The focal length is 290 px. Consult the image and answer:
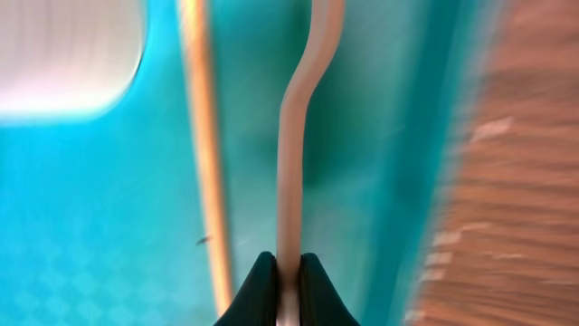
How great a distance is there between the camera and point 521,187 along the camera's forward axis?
114mm

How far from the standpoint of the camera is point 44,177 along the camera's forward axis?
0.13m

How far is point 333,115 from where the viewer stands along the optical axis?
0.355 ft

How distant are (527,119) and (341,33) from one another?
7.5 centimetres

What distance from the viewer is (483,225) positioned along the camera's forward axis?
4.73 inches

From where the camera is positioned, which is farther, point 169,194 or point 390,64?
point 169,194

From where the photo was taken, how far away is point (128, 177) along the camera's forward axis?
12.6 cm

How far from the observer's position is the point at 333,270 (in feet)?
0.43

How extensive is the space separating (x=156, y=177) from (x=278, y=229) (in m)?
0.06

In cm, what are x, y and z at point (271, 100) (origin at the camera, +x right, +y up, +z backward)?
(-0.6, 2.3, -10.9)

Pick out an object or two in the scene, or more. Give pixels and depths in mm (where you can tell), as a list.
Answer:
- white fork [291, 172]: 114 mm
- white cup [62, 54]
- thin wooden stick [204, 163]: 119 mm

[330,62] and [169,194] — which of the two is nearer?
[330,62]

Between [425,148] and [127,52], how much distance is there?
0.12 metres

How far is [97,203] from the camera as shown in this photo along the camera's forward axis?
0.433 ft

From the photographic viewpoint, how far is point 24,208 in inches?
5.39

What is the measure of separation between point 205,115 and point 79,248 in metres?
0.10

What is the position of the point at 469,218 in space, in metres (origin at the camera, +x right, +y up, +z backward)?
(0.075, -0.023, -0.120)
